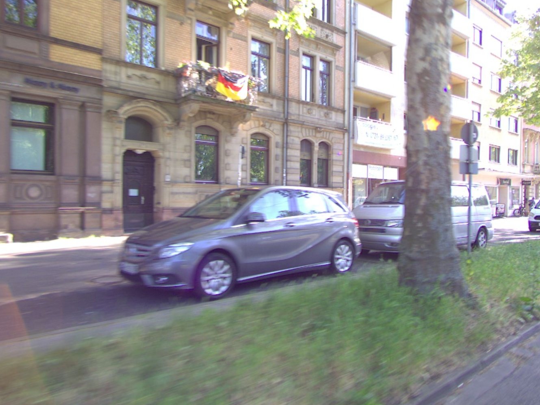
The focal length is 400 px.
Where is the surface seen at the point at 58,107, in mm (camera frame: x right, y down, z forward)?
(-6172, -2658, 11521)

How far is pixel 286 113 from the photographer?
1721 centimetres

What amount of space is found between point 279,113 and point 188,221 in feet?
39.7

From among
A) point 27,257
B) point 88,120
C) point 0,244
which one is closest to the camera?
point 27,257

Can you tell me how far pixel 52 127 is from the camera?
11.6m

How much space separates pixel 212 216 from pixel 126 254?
130 cm

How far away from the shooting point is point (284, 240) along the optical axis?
20.1ft

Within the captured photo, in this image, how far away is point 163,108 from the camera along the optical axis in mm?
13351

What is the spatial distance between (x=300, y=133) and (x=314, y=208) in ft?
35.2

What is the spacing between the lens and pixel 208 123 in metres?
15.0

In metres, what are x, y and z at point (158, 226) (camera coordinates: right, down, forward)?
(-1.58, 0.33, 5.63)

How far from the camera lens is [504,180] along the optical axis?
33562mm

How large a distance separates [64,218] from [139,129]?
388 cm

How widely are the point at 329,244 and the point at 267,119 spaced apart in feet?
35.1

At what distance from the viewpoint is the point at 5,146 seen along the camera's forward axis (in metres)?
10.6

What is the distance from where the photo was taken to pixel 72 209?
460 inches

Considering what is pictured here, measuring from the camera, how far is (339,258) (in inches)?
278

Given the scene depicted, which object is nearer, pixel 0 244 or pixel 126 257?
pixel 126 257

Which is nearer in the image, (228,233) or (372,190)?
(228,233)

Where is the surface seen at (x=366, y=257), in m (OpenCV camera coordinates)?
(2.14, 1.18, 9.05)

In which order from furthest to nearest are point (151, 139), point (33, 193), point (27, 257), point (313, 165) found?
point (313, 165)
point (151, 139)
point (33, 193)
point (27, 257)

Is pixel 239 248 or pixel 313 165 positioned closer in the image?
pixel 239 248

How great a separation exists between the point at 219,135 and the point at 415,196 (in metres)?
11.3
